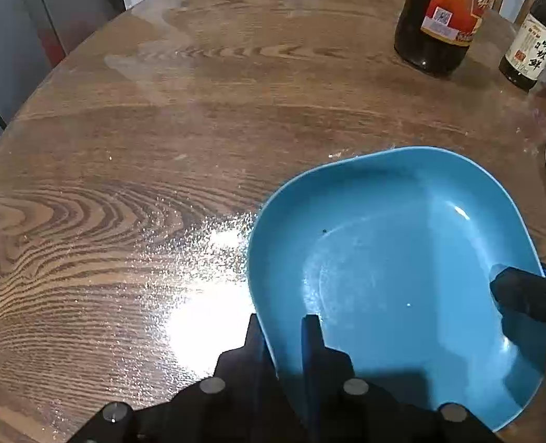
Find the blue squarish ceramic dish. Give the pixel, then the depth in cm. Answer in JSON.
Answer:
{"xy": [391, 268], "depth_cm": 13.1}

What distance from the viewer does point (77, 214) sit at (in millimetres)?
154

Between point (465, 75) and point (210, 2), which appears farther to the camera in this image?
point (210, 2)

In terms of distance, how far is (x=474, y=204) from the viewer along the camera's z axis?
13.5 cm

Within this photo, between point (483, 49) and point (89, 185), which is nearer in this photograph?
point (89, 185)

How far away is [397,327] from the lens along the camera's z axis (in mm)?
120

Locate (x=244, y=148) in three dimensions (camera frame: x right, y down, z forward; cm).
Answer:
(-1.6, -4.1, 17.4)

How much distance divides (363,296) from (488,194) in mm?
79

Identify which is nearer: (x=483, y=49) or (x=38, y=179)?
(x=38, y=179)

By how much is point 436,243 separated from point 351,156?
0.225 feet

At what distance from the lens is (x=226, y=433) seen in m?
0.063

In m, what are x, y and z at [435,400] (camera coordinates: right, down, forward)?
(0.066, 0.072, 0.102)

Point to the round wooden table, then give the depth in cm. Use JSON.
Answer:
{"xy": [104, 194], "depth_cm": 16.0}

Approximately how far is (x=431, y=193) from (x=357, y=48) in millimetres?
156

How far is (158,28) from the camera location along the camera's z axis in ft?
0.808

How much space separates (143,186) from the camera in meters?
0.162

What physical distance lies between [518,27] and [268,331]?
57.3cm

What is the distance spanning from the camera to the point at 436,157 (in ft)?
0.440

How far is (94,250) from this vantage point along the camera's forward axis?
0.144 m
